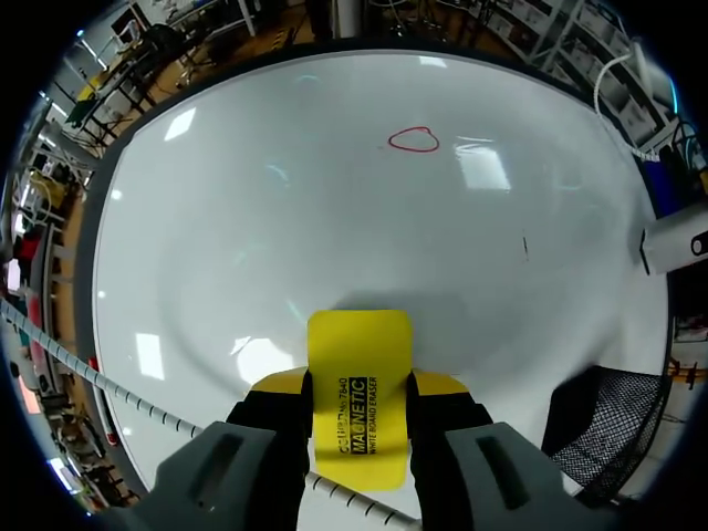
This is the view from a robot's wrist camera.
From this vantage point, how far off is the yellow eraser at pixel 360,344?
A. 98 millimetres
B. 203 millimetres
A
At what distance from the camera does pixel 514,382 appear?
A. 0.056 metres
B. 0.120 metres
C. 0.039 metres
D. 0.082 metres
B
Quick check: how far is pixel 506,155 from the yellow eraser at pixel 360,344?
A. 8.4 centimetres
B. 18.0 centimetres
B
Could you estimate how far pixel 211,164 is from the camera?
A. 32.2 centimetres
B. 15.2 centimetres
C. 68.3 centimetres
B
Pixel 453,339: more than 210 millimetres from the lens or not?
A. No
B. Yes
A
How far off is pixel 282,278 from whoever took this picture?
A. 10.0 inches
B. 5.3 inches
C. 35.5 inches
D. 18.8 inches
B
